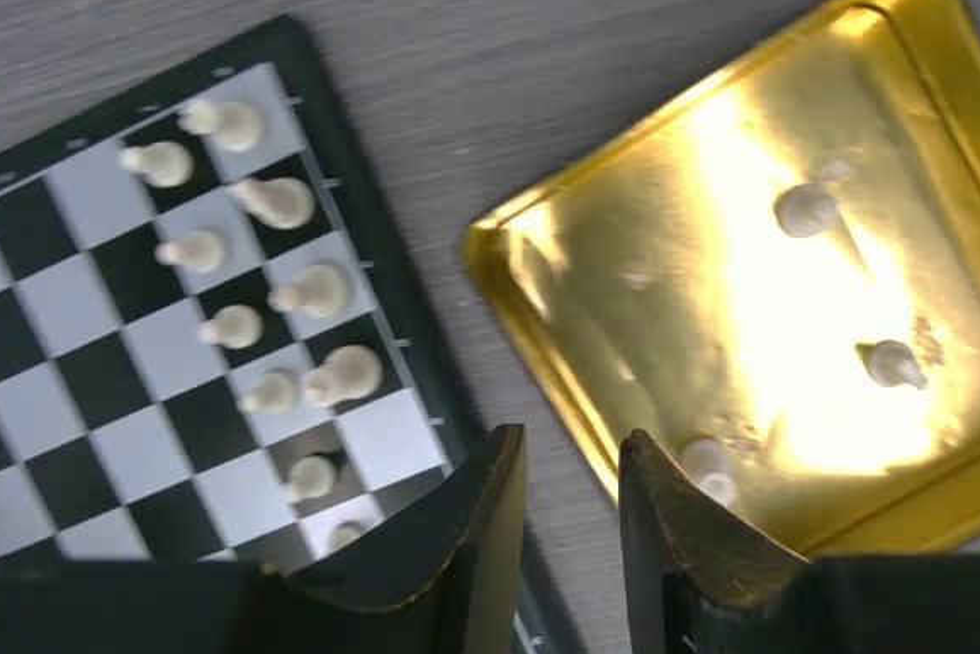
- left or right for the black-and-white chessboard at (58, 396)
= left
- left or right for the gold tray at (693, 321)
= right
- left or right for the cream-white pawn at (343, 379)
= left
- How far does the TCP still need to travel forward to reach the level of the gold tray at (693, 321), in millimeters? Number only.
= 106
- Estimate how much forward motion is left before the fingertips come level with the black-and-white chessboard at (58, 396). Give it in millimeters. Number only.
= 88
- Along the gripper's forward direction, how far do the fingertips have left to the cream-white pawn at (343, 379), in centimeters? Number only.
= 8.5
